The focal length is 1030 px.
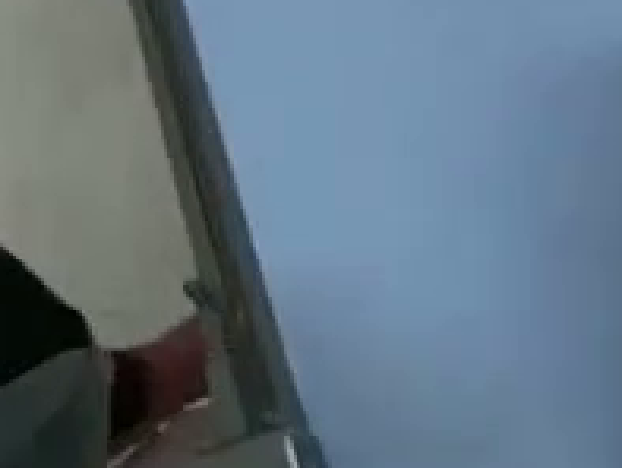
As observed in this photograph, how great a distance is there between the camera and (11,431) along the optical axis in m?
0.084

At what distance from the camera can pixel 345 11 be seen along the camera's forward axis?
349 mm

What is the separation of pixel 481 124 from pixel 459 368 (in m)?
0.081

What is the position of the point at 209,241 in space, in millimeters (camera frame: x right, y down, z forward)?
(-32, 3, 330)

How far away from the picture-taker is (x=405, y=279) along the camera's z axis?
310mm

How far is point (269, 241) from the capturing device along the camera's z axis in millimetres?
324

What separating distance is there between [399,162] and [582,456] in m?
0.107

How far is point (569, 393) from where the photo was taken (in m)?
0.285

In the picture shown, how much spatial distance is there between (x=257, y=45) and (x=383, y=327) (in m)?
0.110

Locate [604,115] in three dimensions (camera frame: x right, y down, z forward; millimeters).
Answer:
(93, -37, 319)

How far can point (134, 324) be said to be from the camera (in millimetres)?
1138

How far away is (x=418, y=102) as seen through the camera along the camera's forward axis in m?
0.332

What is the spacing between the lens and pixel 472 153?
322 millimetres

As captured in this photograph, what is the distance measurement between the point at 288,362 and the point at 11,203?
99.1 cm

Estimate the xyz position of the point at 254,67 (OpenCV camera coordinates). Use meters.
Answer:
(-0.019, -0.056, 0.348)

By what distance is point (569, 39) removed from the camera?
0.331 m

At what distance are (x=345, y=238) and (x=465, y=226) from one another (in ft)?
0.123
